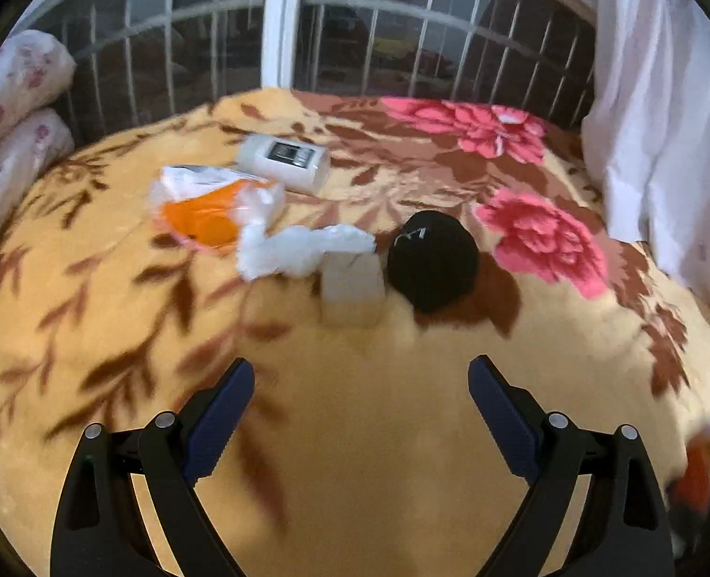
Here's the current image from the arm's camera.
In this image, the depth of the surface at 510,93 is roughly 53.9 centimetres.
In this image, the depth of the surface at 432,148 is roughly 36.2 centimetres.
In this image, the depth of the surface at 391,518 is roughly 9.8 centimetres.
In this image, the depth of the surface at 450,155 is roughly 35.5 centimetres.
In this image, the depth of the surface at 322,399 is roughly 14.5 centimetres.
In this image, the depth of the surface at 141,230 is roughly 19.6 centimetres.
